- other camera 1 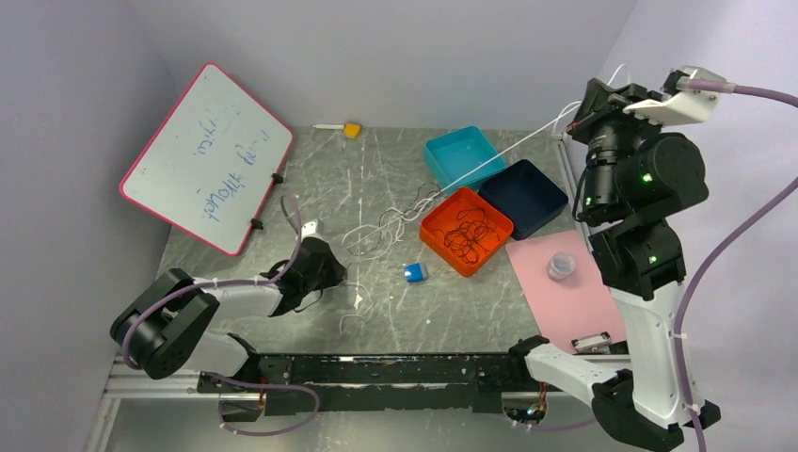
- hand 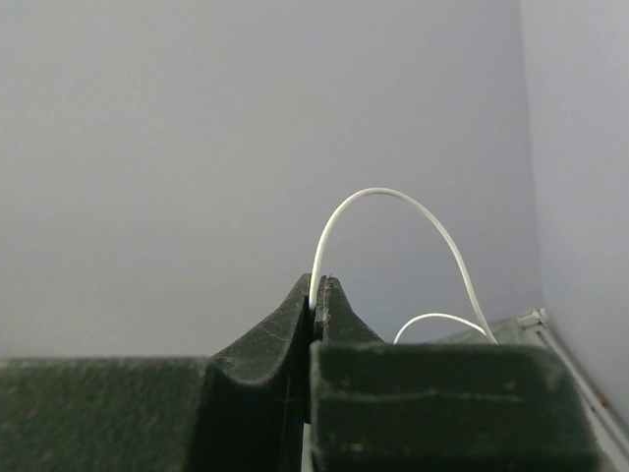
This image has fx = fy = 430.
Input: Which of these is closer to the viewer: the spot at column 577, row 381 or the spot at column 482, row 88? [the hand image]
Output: the spot at column 482, row 88
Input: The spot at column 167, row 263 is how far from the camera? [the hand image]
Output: around 71.8 cm
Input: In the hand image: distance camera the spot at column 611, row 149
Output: around 44.9 cm
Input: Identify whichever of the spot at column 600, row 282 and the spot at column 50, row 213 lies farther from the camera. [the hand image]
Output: the spot at column 50, row 213
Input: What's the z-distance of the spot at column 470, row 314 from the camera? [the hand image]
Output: around 81.2 cm
